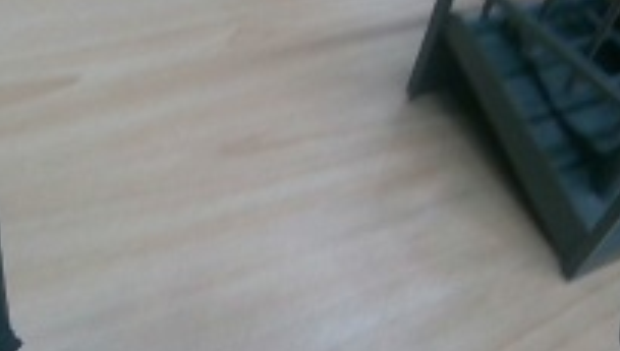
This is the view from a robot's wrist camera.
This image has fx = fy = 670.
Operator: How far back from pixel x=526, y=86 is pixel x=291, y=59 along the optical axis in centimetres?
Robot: 4.1 centimeters
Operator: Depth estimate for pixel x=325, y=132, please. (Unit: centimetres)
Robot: 24.5 centimeters
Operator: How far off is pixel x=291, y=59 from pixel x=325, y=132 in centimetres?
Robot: 4.3 centimeters
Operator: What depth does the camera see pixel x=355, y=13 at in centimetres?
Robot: 30.1 centimeters
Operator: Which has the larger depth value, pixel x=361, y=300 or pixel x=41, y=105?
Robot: Pixel x=41, y=105
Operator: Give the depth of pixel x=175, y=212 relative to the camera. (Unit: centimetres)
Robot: 20.9 centimeters
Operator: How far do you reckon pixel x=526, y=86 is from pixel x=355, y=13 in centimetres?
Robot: 9.7 centimeters
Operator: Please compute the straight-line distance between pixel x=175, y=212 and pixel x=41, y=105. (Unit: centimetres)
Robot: 6.8 centimeters
